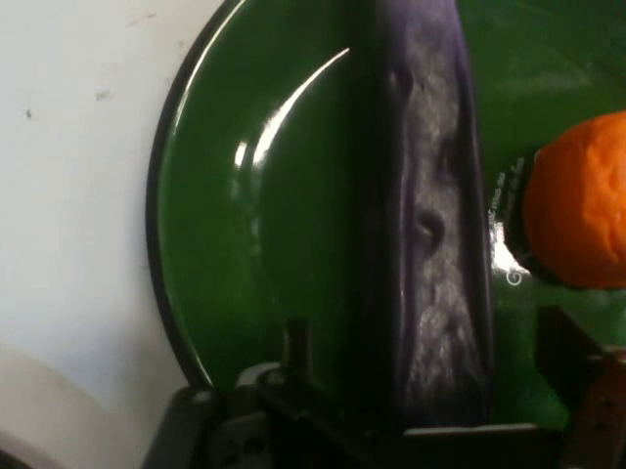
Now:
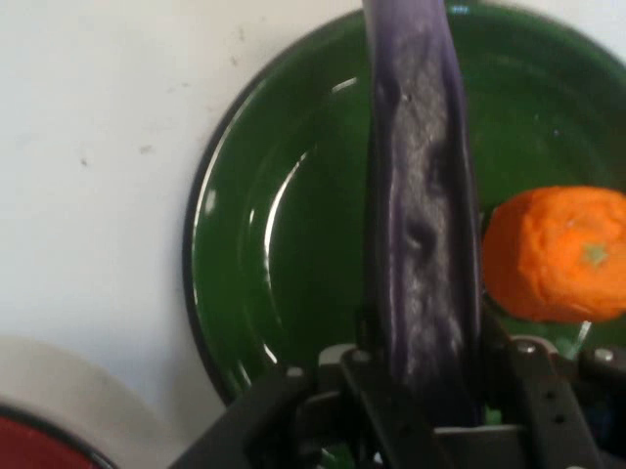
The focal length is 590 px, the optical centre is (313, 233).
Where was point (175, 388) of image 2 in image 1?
[147, 388]
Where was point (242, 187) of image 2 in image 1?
[221, 132]
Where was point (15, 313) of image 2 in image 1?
out of view
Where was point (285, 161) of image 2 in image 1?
[275, 102]
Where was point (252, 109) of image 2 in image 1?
[231, 33]
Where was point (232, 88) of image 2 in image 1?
[207, 17]
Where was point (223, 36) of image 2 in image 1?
out of view
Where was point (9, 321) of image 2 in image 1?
out of view
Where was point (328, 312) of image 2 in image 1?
[335, 287]
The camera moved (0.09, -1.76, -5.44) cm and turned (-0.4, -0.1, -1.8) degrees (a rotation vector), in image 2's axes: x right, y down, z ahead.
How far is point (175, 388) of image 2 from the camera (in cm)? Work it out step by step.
In image 1: (147, 388)
Lens distortion: small
Corrected for the turn = (147, 388) rotated by (0.4, 0.1, 1.8) degrees = (144, 378)
Disparity in x = 144 − 175 = -31 px
Pixels from centre = 144 − 313 = -169 px
Depth = (focal length × move right − pixels from centre × move ahead) ÷ disparity = (590 × 0.09 − (-169) × (-5.44)) ÷ (-31) = (53.1 − 919.36) ÷ (-31) = -866.26 ÷ (-31) = 27.9 cm
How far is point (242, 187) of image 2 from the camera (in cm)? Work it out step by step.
In image 1: (221, 132)
Lens distortion: small
Corrected for the turn = (221, 132) rotated by (0.4, 0.1, 1.8) degrees = (225, 125)
Disparity in y = 125 − 187 = -62 px
Pixels from centre = 125 − 233 = -108 px
Depth = (focal length × move down − pixels from centre × move ahead) ÷ disparity = (590 × (-1.76) − (-108) × (-5.44)) ÷ (-62) = (-1038.4 − 587.52) ÷ (-62) = -1625.92 ÷ (-62) = 26.2 cm
